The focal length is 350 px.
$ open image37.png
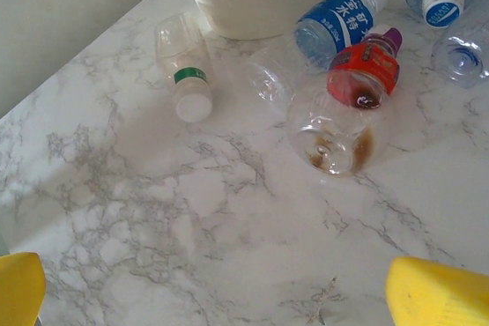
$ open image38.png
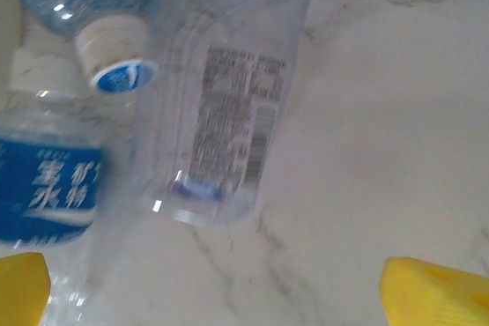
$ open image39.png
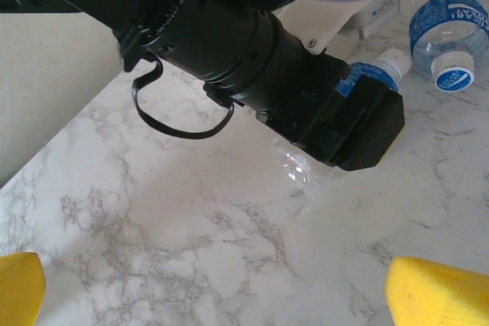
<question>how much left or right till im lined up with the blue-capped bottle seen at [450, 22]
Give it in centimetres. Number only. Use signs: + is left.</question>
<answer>-20.6</answer>
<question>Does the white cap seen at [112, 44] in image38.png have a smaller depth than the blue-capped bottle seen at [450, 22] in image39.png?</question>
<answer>Yes.</answer>
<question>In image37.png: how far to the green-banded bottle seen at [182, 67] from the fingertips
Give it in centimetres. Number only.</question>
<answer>31.9</answer>
